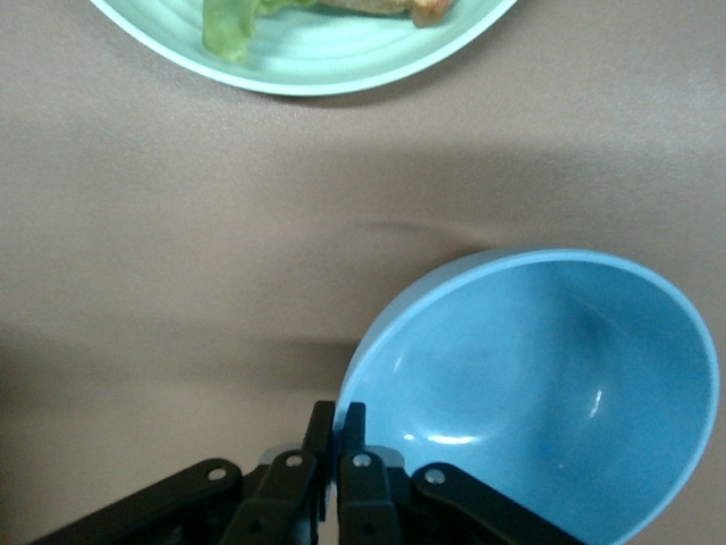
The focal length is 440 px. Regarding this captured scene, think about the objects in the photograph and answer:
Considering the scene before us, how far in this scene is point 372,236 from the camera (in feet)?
0.65

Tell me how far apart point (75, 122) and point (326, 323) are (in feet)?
0.45

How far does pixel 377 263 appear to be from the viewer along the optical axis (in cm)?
20.2

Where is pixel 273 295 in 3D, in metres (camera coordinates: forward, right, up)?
(0.207, -0.044, -0.009)

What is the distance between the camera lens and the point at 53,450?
0.774 feet

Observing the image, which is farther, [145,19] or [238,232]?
[238,232]

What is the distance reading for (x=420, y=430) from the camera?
19.6 cm

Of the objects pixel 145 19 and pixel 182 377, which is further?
pixel 182 377

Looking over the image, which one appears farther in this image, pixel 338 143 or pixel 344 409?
pixel 338 143

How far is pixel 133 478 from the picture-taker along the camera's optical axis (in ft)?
0.79

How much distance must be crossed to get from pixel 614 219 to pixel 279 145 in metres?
0.15

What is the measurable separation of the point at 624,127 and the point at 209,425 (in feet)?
0.79

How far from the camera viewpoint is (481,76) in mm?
178

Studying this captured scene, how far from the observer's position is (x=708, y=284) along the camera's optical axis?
203 mm

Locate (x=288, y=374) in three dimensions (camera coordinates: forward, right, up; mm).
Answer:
(220, -39, -48)

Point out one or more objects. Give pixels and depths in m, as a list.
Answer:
- bowl (533, 386): 0.194 m

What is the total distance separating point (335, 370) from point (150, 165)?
0.13 m

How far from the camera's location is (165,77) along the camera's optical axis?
0.18 meters
